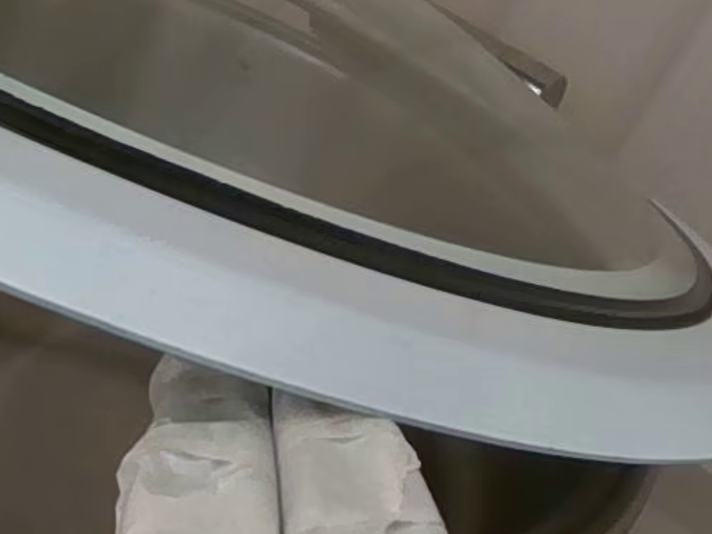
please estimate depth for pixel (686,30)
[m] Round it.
0.41
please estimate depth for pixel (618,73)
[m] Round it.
0.43
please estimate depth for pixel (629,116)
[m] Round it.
0.43
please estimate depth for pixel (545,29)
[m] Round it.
0.44
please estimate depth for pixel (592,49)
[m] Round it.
0.43
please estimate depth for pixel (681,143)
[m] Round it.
0.42
